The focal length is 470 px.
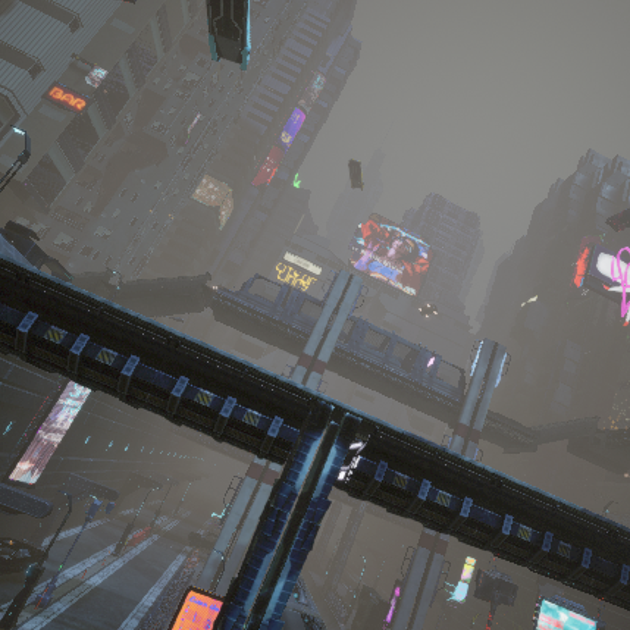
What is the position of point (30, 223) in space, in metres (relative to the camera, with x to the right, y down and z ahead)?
(-33.55, -10.57, 61.72)

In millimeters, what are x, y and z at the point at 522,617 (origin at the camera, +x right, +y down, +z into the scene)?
(18971, 27785, 39498)

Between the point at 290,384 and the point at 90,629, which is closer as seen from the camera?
the point at 290,384

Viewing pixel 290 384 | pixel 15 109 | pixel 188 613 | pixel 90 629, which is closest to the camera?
pixel 290 384

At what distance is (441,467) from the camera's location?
12650 millimetres

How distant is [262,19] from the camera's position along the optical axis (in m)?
76.1

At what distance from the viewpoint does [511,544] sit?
41.7 feet

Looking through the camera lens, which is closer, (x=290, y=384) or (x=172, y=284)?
(x=290, y=384)

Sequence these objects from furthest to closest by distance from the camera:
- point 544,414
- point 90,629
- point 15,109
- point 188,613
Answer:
point 544,414
point 15,109
point 188,613
point 90,629

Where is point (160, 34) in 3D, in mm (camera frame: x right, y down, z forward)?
(-16221, -30141, 55287)

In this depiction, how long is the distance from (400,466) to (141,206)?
59.3 metres

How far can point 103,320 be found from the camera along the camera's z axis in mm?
12826

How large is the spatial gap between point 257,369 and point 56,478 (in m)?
27.1

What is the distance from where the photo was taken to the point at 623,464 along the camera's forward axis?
42274 millimetres

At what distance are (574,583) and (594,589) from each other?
2.10 ft

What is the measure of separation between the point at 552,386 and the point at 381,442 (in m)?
72.8

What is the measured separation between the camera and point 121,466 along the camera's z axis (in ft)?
154

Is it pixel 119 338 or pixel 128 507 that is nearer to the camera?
pixel 119 338

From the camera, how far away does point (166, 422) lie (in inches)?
2292

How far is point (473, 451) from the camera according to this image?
36598 millimetres

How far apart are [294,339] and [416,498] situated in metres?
27.4

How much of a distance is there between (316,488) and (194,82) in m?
67.4

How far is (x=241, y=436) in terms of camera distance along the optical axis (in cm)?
1285
